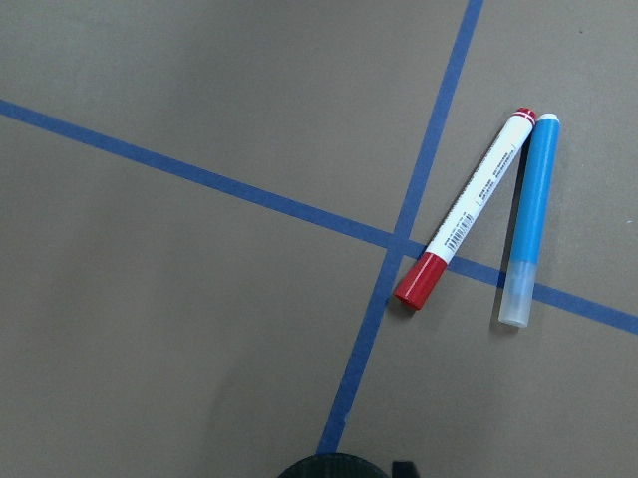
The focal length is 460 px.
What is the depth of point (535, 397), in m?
0.248
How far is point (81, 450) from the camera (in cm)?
25.0
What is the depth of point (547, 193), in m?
0.271
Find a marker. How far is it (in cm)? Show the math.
Pixel: (417, 284)
Opposite edges: (456, 199), (478, 213)
Apparent span = sqrt((478 - 456)^2 + (213 - 199)^2) = 26 px
Actual span ≈ 1.5 cm
Depth = focal length * actual span / apparent span = 460 * 1.5 / 26 = 26.5 cm
